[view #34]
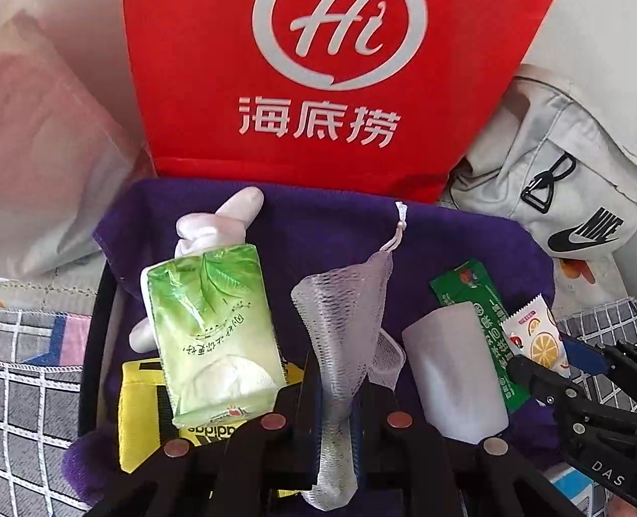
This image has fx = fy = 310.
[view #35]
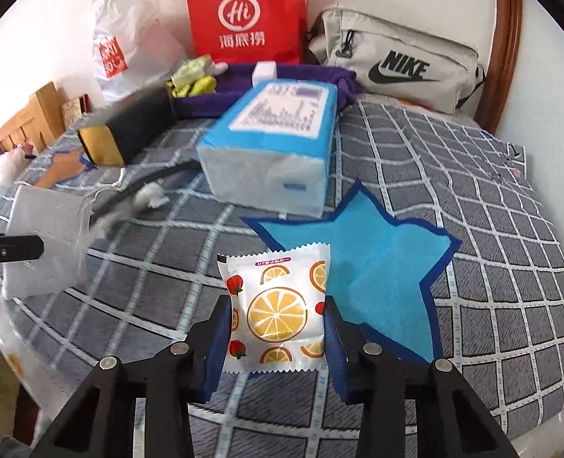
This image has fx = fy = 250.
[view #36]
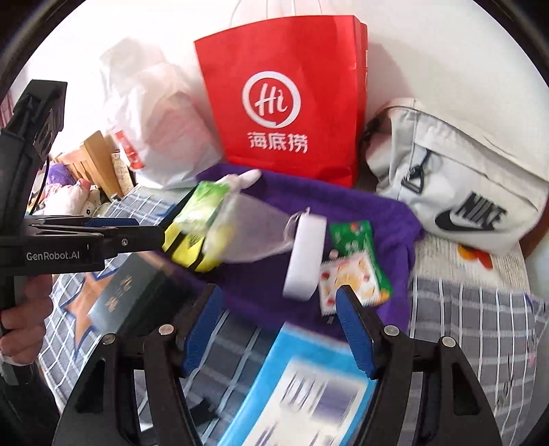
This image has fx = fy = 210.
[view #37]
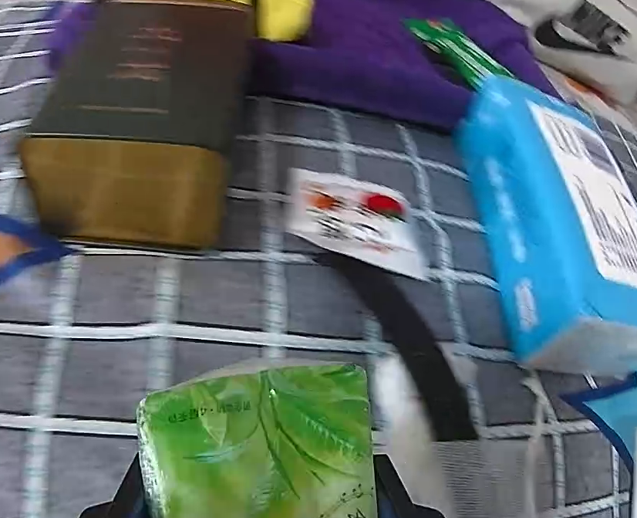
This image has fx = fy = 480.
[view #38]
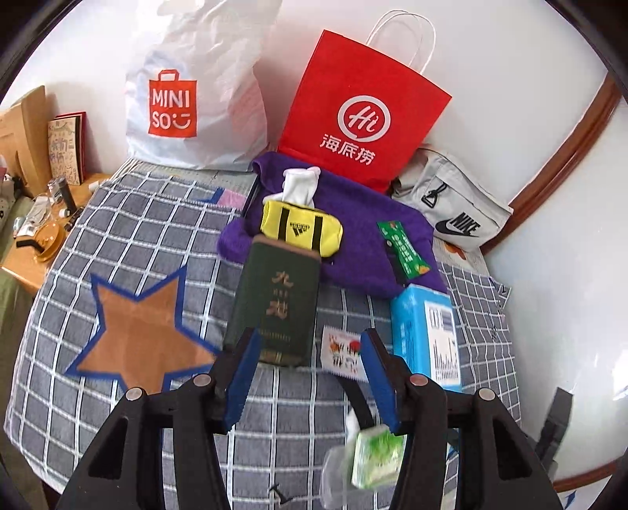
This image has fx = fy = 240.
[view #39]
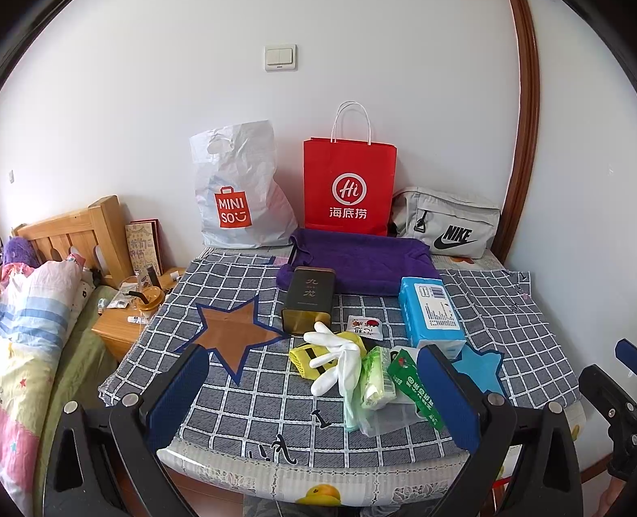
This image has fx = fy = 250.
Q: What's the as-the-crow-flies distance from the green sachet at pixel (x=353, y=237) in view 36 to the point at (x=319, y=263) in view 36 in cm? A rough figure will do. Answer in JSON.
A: {"answer_cm": 9}
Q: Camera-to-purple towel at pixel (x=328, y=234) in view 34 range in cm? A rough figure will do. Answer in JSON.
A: {"answer_cm": 23}
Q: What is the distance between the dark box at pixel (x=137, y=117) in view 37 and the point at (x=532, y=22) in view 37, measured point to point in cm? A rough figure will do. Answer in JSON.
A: {"answer_cm": 43}
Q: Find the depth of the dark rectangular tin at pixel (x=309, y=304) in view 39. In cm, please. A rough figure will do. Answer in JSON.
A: {"answer_cm": 39}
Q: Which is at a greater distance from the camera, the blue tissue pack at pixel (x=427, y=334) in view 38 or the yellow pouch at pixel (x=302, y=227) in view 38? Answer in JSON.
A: {"answer": "yellow pouch"}
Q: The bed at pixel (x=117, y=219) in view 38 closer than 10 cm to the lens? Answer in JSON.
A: {"answer": false}
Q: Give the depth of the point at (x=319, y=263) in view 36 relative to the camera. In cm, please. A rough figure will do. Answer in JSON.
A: {"answer_cm": 20}
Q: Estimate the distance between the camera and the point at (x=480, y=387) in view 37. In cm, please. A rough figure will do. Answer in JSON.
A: {"answer_cm": 19}
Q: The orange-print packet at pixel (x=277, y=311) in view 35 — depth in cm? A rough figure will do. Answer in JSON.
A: {"answer_cm": 11}
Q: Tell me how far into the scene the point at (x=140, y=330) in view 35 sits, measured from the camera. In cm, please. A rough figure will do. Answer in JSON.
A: {"answer_cm": 12}
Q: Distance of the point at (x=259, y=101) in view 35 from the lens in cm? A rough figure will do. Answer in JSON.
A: {"answer_cm": 20}
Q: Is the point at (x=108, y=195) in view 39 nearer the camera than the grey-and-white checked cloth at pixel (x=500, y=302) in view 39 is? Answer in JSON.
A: {"answer": false}
